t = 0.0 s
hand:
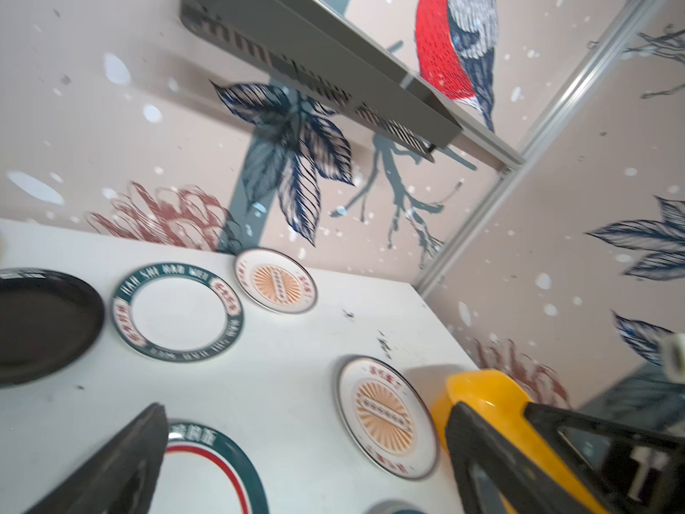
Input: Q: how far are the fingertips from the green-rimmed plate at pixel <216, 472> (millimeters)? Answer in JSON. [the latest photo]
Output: {"estimate_mm": 274}
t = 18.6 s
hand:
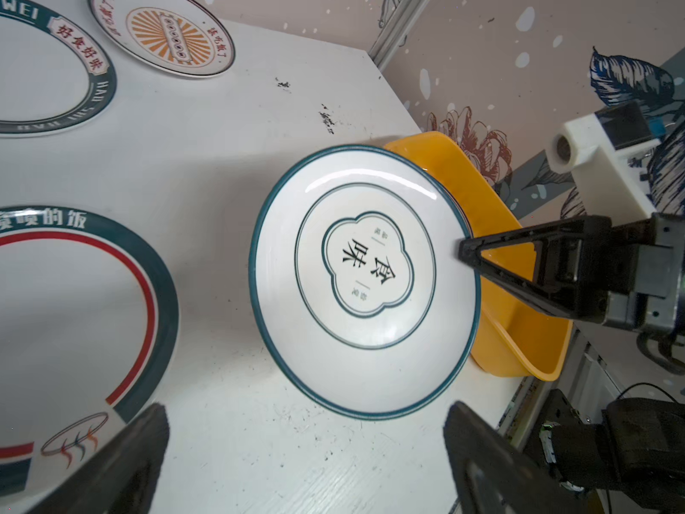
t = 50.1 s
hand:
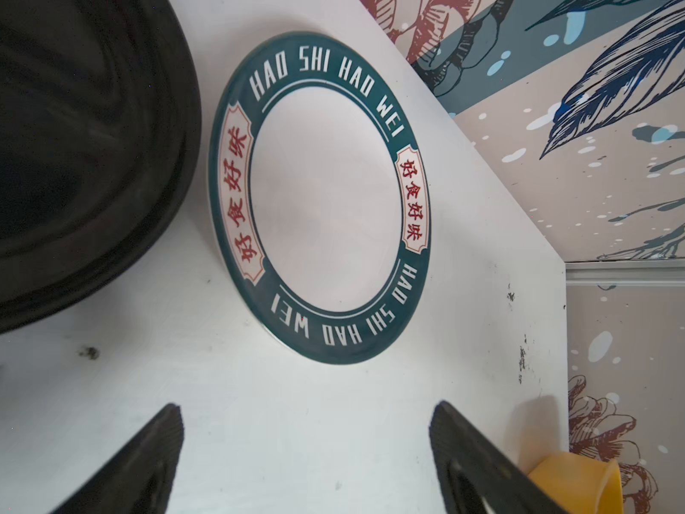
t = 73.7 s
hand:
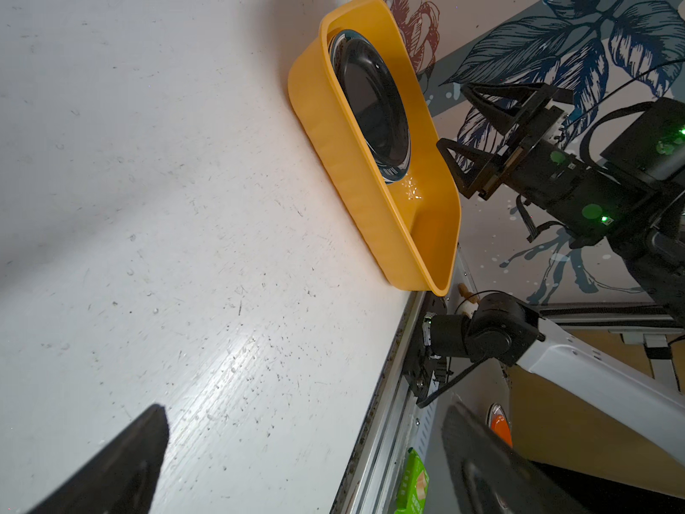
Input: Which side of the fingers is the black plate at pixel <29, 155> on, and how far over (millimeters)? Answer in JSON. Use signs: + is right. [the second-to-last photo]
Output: {"right_mm": -87}
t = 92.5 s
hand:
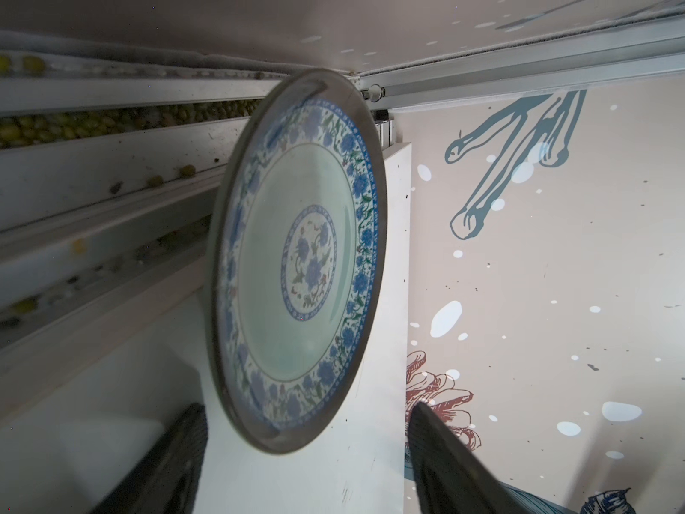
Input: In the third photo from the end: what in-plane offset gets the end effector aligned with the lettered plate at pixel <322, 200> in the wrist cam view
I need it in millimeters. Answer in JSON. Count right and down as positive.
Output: {"right_mm": 13, "down_mm": -34}
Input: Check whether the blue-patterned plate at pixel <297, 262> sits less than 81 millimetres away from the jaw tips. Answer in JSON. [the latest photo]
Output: {"estimate": true}
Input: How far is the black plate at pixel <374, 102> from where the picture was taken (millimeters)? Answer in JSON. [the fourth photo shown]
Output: {"estimate_mm": 386}
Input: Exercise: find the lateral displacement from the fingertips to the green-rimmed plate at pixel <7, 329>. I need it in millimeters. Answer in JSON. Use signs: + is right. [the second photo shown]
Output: {"right_mm": -203}
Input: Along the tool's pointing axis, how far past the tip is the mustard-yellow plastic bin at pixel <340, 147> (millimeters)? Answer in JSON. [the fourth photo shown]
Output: {"estimate_mm": 270}
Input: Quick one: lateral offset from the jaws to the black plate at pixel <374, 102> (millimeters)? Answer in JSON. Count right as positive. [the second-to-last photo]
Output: {"right_mm": 98}
